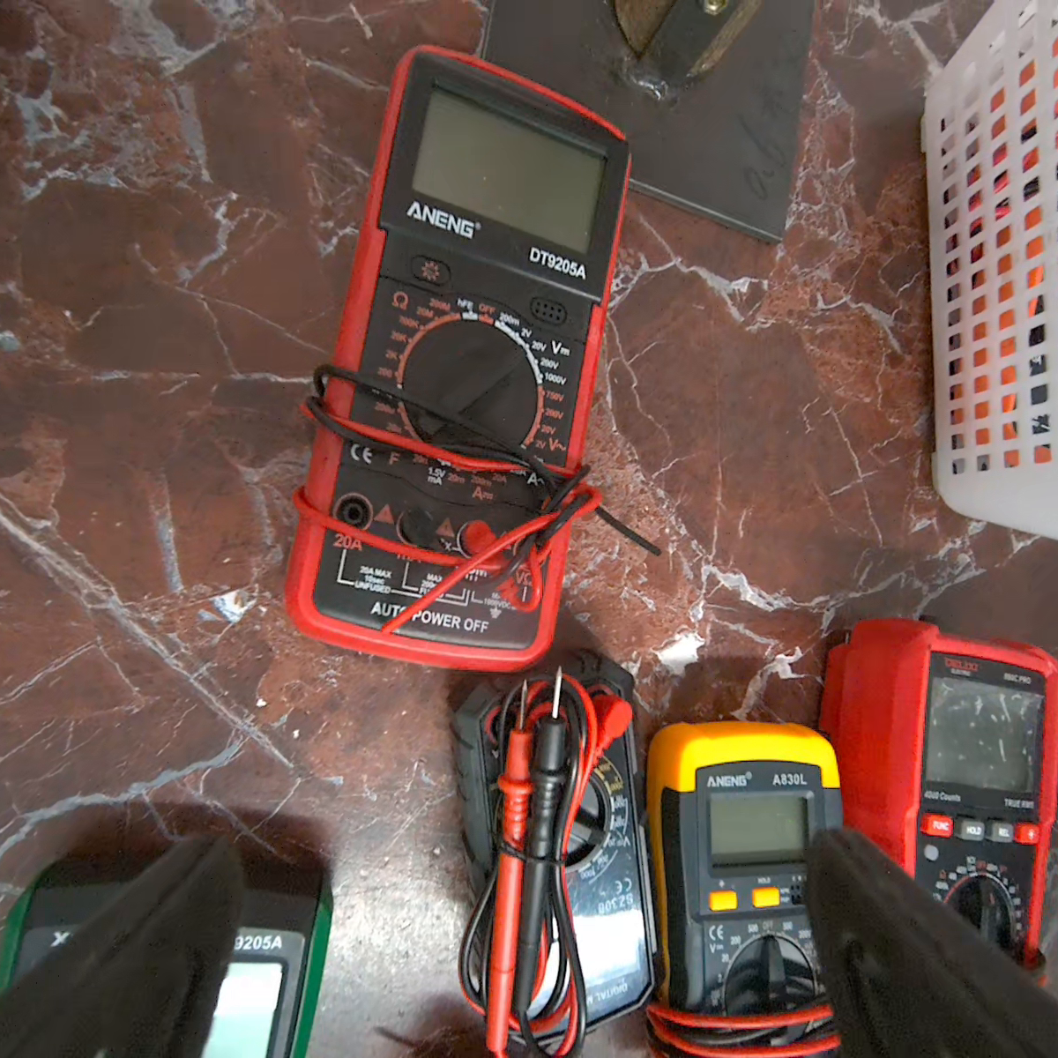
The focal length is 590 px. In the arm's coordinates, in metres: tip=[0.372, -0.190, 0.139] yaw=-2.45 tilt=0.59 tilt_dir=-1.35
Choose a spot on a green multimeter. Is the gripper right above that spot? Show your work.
Green multimeter: pixel (269, 989)
Going straight down, the gripper lands at: (419, 692)
Error right in the image ≈ -0.048 m
Error up in the image ≈ -0.075 m
Image right, in the arm's axes = (cos(yaw), sin(yaw)) = (cos(-2.45), sin(-2.45)) = (-0.770, -0.638)
Image up, in the arm's axes = (-sin(yaw), cos(yaw)) = (0.638, -0.770)
Move = error right × image right + error up × image up = -0.048 × (-0.770, -0.638) + (-0.075) × (0.638, -0.770) = (-0.011, 0.088) m
New position = tip + move = (0.372, -0.190) + (-0.011, 0.088) = (0.361, -0.102) m
Length of the move = √((-0.011)² + 0.088²) = 0.089 m
Lined up (within 0.02 m)? 0.089 ≥ 0.02, so no
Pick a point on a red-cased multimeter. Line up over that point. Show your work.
Red-cased multimeter: pixel (939, 718)
Going straight down, the gripper lands at: (419, 692)
Error right in the image ≈ 0.189 m
Error up in the image ≈ -0.011 m
Image right, in the arm's axes = (cos(yaw), sin(yaw)) = (cos(-2.45), sin(-2.45)) = (-0.770, -0.638)
Image up, in the arm's axes = (-sin(yaw), cos(yaw)) = (0.638, -0.770)
Move = error right × image right + error up × image up = 0.189 × (-0.770, -0.638) + (-0.011) × (0.638, -0.770) = (-0.153, -0.112) m
New position = tip + move = (0.372, -0.190) + (-0.153, -0.112) = (0.219, -0.302) m
Length of the move = √((-0.153)² + (-0.112)²) = 0.190 m
Already lined up (within 0.02 m)? 0.190 ≥ 0.02, so no
